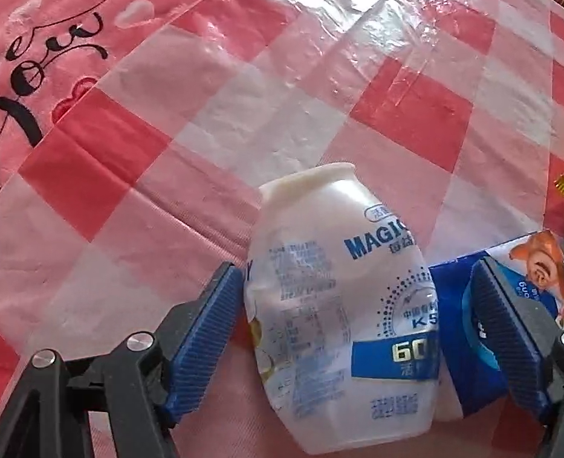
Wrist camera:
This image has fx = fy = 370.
Is the spot at pixel column 298, row 154 nearer than 0.3 meters to the camera or not? Reply YES or NO.
=> YES
Does the spot at pixel column 488, row 129 lie farther from the camera than the spot at pixel column 106, row 296? Reply YES or NO.
=> YES
Work out how far the spot at pixel column 418, row 77 is from the camera's viewpoint.
=> 0.181 meters
How far does the camera sit from the spot at pixel column 184, row 15?
=> 0.180 meters
Not the pixel distance, the real one: how far is the spot at pixel column 494, row 428 from the spot at pixel column 488, row 129?
=> 0.152 meters
Estimate depth: the spot at pixel column 519, row 187.
=> 0.160 meters
